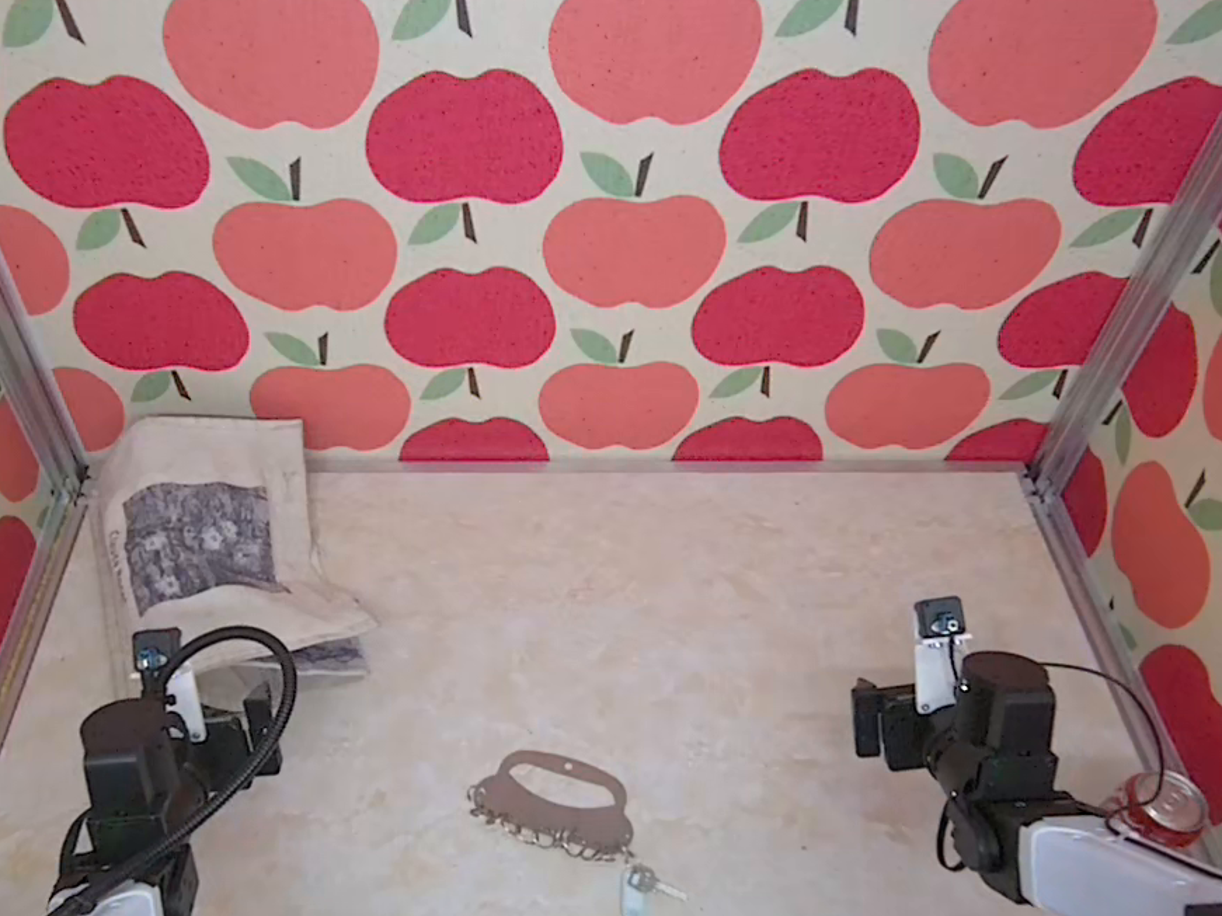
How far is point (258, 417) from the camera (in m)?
1.215
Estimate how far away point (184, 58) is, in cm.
92.4
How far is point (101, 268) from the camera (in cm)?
109.2
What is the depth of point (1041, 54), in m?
0.911
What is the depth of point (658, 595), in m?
1.124
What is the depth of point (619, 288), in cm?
111.5
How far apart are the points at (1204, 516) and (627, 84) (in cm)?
69.6
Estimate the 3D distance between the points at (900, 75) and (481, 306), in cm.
45.7
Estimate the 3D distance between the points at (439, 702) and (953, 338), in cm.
70.1
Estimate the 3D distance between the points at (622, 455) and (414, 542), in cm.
28.9
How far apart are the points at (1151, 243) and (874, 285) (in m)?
0.266
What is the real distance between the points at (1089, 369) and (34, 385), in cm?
118.3
